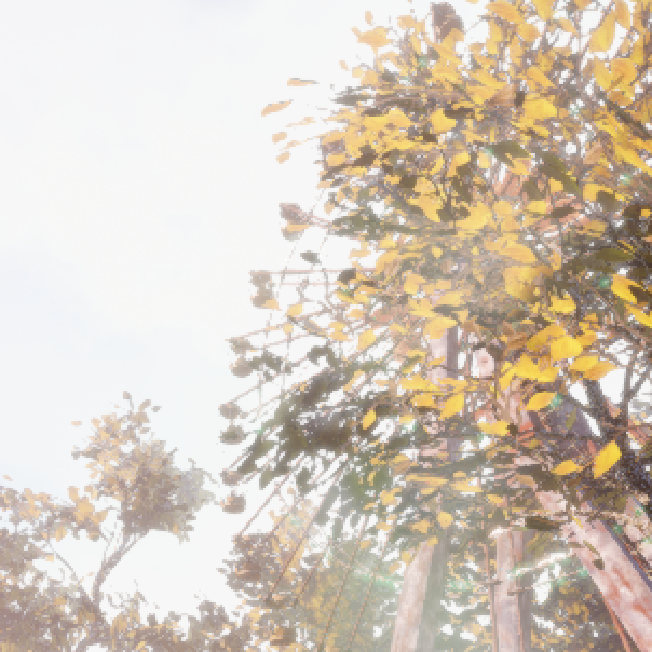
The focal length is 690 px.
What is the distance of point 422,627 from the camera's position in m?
26.0

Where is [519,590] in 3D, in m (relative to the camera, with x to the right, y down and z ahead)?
(8.38, 11.66, 28.84)

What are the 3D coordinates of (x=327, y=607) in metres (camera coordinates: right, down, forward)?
(0.06, 26.06, 59.64)

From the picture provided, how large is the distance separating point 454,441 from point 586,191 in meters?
18.5

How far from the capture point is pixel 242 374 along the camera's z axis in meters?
52.1

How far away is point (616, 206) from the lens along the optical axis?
34.0 ft

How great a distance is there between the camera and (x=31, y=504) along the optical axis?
4732 cm

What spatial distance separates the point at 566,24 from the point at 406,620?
20.9m

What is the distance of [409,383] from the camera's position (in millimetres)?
11382

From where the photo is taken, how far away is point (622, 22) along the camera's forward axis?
509 inches

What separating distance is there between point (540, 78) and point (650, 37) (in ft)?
6.68

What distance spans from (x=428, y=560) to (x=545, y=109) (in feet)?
68.8

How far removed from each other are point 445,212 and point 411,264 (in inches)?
273

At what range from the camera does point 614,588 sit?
21117 millimetres

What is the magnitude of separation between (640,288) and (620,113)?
2101 millimetres

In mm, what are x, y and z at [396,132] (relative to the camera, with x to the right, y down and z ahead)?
(1683, -4542, 18508)

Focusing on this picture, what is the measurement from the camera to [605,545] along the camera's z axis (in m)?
22.1

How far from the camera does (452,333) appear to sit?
34.2 m
